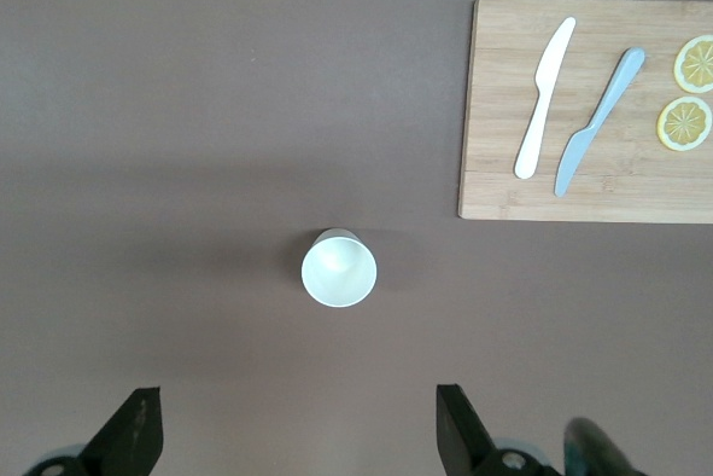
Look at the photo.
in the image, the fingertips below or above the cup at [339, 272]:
below
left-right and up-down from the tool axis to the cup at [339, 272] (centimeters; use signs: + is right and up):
[3, -4]
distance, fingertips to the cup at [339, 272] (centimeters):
39
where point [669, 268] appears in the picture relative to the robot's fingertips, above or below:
above
